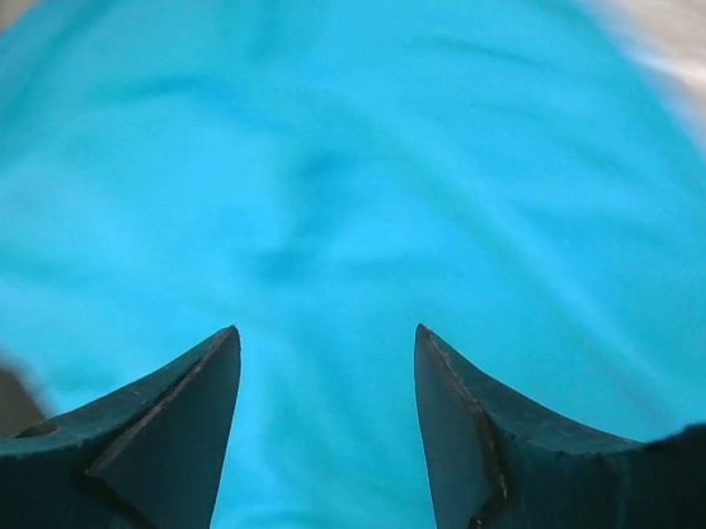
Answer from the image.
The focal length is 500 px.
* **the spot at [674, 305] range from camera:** 26 centimetres
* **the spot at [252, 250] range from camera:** 30 centimetres
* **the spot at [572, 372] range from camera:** 27 centimetres
